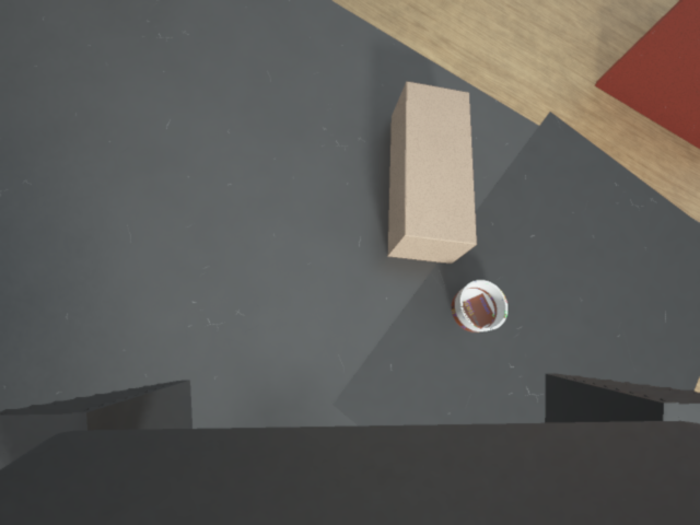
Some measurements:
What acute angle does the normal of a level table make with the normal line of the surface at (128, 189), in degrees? 0
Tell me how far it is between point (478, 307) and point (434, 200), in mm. 110
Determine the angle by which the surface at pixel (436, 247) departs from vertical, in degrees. 0
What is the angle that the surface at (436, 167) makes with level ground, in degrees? 0
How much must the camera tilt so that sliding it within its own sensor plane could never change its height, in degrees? 21
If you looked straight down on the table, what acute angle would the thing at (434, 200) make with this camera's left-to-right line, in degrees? 87
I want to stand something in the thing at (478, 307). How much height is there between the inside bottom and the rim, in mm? 18
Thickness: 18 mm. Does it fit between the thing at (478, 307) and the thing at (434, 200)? yes
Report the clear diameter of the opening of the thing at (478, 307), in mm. 41
